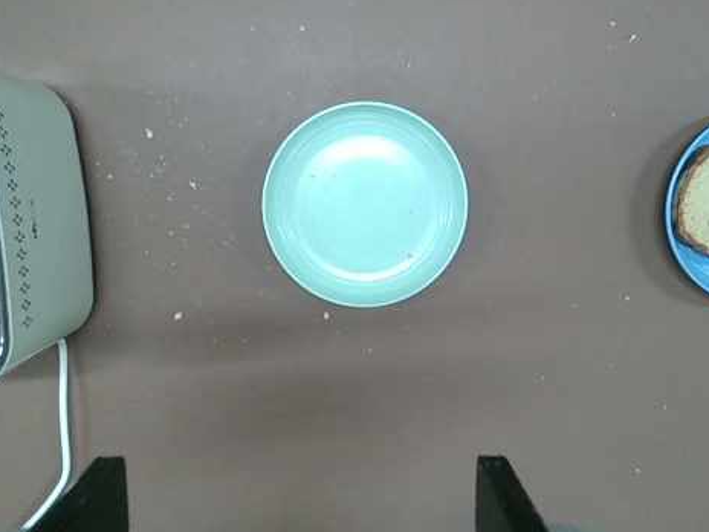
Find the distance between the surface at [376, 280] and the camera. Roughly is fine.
60 cm

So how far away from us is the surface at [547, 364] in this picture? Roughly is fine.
62 cm

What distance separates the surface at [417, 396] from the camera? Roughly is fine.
63 cm

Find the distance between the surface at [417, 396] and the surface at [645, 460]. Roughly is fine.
26 cm

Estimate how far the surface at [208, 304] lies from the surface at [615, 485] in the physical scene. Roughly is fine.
47 cm

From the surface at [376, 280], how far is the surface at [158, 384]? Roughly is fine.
25 cm

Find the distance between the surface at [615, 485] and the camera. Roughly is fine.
65 cm

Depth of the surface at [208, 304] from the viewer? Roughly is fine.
60 cm

